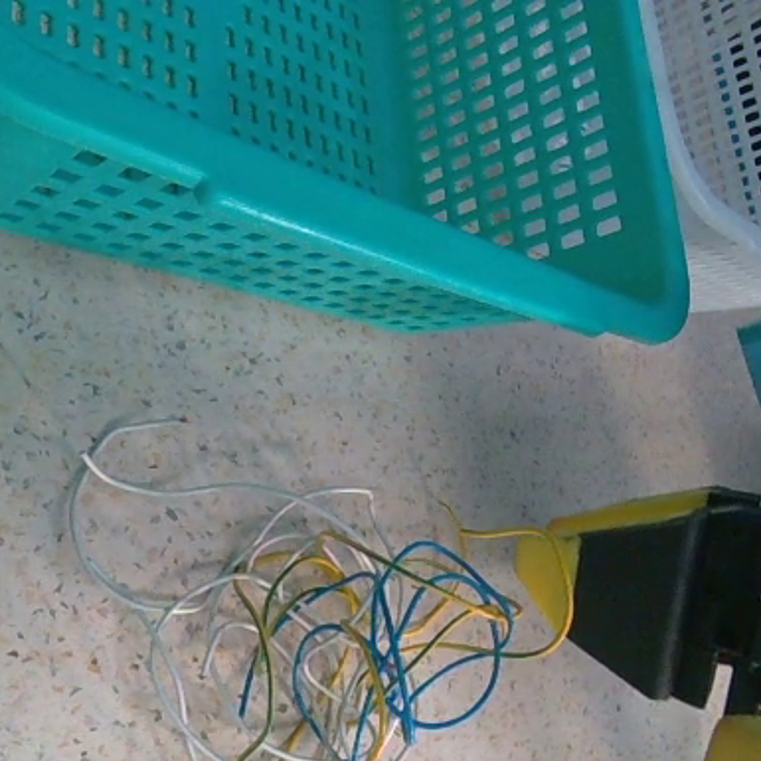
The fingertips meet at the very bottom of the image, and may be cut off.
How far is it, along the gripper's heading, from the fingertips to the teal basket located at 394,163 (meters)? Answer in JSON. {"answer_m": 0.298}
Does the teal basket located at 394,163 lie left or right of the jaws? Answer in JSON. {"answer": "right"}
